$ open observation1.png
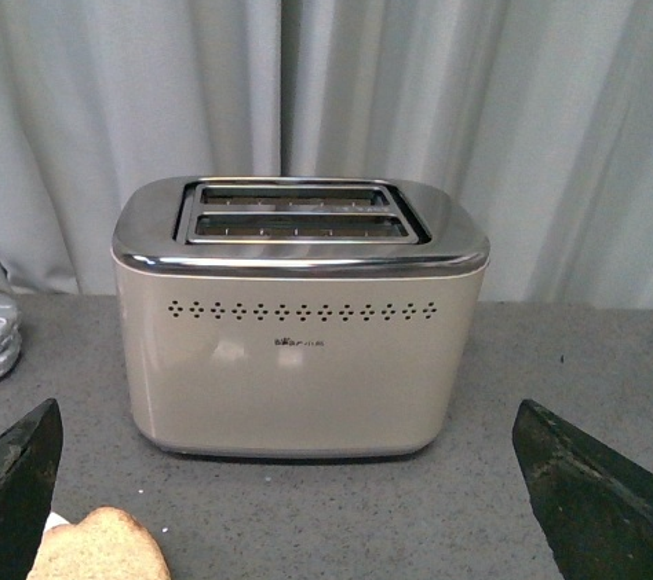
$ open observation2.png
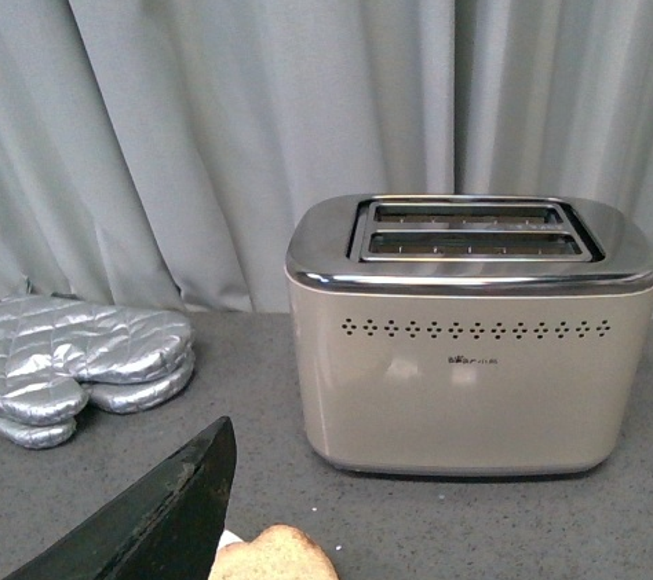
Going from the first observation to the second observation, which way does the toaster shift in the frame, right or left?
right
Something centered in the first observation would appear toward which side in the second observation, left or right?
right
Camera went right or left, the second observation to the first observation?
right
